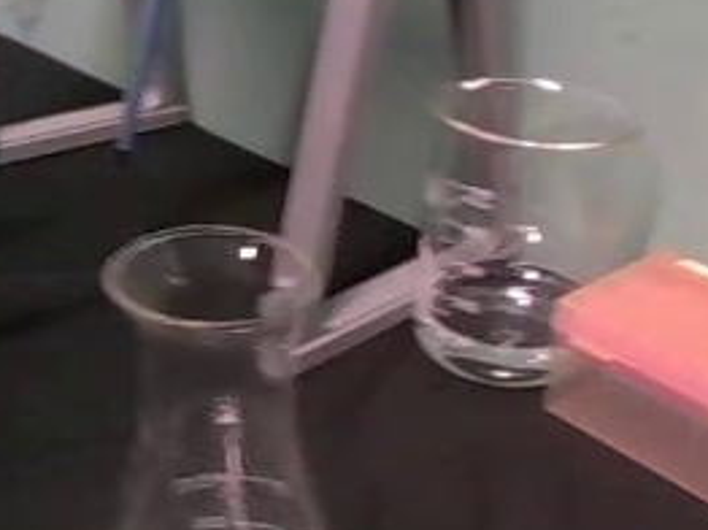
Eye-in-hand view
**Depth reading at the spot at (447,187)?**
Around 17.7 inches.

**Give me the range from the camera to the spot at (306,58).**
Roughly 25.7 inches.

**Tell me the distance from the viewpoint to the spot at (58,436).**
I'd estimate 16.8 inches.

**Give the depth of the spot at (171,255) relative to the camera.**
It's about 10.0 inches away.

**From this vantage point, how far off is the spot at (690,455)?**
Roughly 16.0 inches.

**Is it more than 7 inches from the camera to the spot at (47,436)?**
Yes

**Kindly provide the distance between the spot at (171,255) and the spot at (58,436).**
Somewhere around 7.9 inches.

